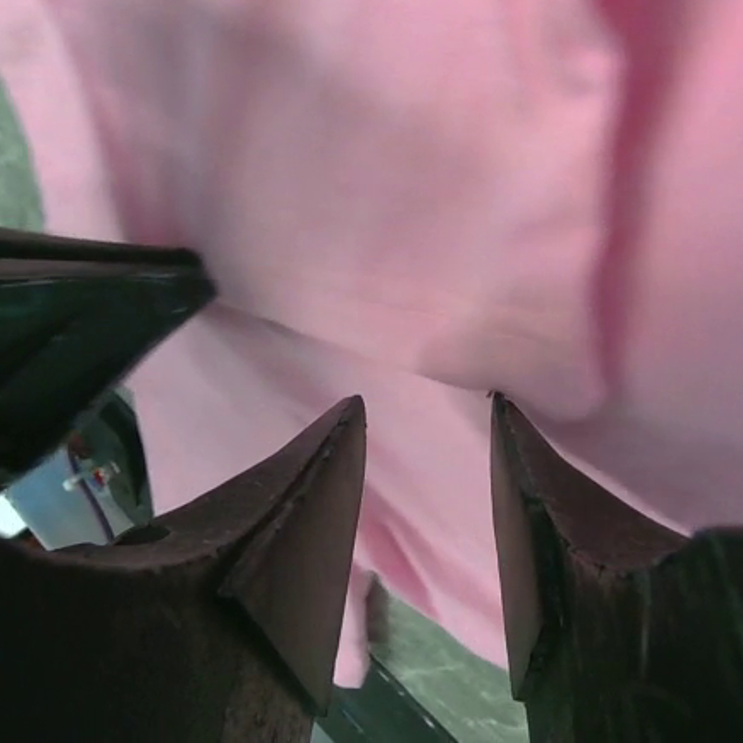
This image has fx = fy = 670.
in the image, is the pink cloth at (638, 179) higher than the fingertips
Yes
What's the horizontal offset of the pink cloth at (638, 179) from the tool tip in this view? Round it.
4 centimeters to the right
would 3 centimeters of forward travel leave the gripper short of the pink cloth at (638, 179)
No
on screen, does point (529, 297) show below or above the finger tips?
Above
